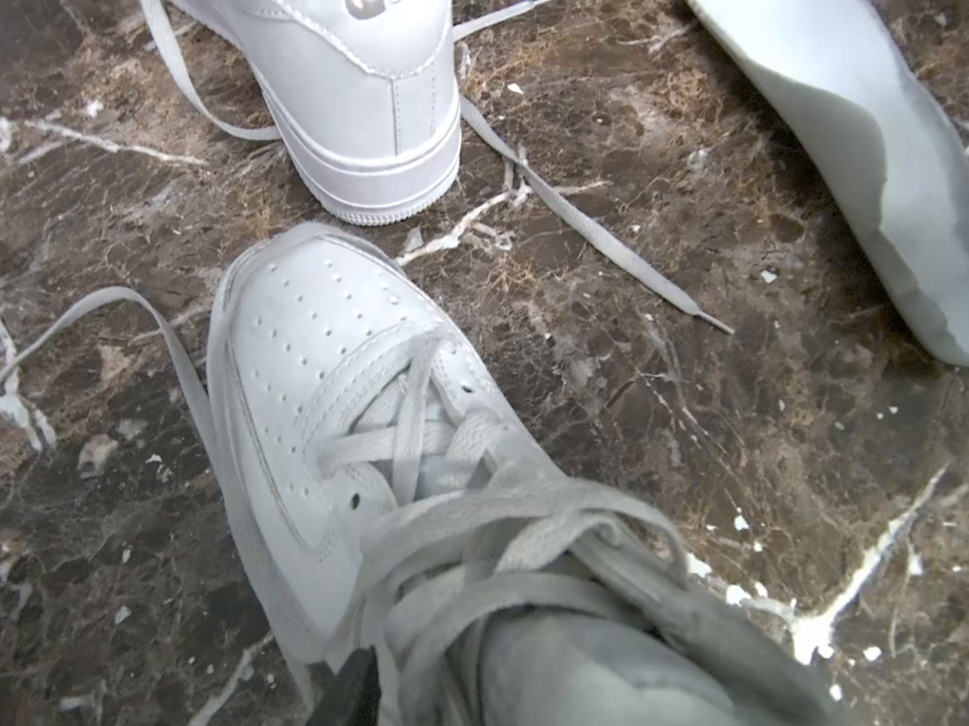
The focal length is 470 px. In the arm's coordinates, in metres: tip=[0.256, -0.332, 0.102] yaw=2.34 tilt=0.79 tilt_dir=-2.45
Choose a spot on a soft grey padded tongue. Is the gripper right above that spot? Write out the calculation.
Soft grey padded tongue: pixel (581, 691)
Where the gripper would land: (437, 620)
Offset right in the image ≈ 0.013 m
Offset up in the image ≈ 0.004 m
Image right, in the arm's axes = (cos(yaw), sin(yaw)) = (cos(2.34), sin(2.34)) = (-0.696, 0.718)
Image up, in the arm's axes = (-sin(yaw), cos(yaw)) = (-0.718, -0.696)
Move = offset right * image right + offset up * image up = 0.013 * (-0.696, 0.718) + 0.004 * (-0.718, -0.696) = (-0.012, 0.007) m
New position = tip + move = (0.256, -0.332) + (-0.012, 0.007) = (0.244, -0.325) m
Length of the move = sqrt((-0.012)^2 + 0.007^2) = 0.014 m
Lined up (within 0.02 m)? 0.014 < 0.02, so yes
